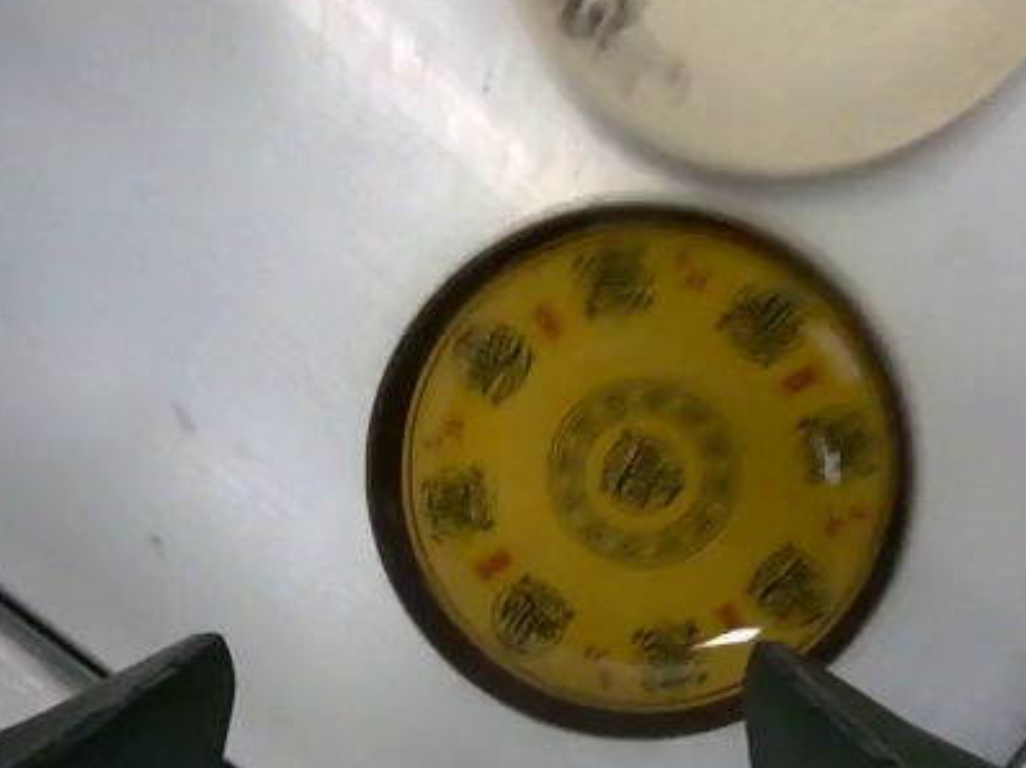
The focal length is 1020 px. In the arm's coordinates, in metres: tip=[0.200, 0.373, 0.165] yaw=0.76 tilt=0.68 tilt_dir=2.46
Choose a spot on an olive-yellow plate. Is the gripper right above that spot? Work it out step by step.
Olive-yellow plate: at (635, 470)
Where the gripper would land: (565, 499)
Gap right in the picture: about 0.020 m
Gap up in the picture: about 0.008 m
Picture right, in the arm's axes = (cos(yaw), sin(yaw)) = (cos(0.76), sin(0.76)) = (0.725, 0.689)
Picture up, in the arm's axes = (-sin(yaw), cos(yaw)) = (-0.689, 0.725)
Move = gap right * picture right + gap up * picture up = 0.020 * (0.725, 0.689) + 0.008 * (-0.689, 0.725) = (0.009, 0.020) m
Goal = tip + move = (0.200, 0.373) + (0.009, 0.020) = (0.209, 0.393) m
Distance to move = sqrt(0.009^2 + 0.020^2) = 0.022 m
Lined up (within 0.02 m)? 0.022 >= 0.02, so no
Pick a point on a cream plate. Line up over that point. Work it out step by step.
Cream plate: at (810, 27)
Where the gripper would land: (565, 499)
Gap right in the picture: about 0.064 m
Gap up in the picture: about 0.127 m
Picture right, in the arm's axes = (cos(yaw), sin(yaw)) = (cos(0.76), sin(0.76)) = (0.725, 0.689)
Picture up, in the arm's axes = (-sin(yaw), cos(yaw)) = (-0.689, 0.725)
Move = gap right * picture right + gap up * picture up = 0.064 * (0.725, 0.689) + 0.127 * (-0.689, 0.725) = (-0.041, 0.136) m
Goal = tip + move = (0.200, 0.373) + (-0.041, 0.136) = (0.159, 0.509) m
Distance to move = sqrt((-0.041)^2 + 0.136^2) = 0.142 m
Already lined up (within 0.02 m)? 0.142 >= 0.02, so no
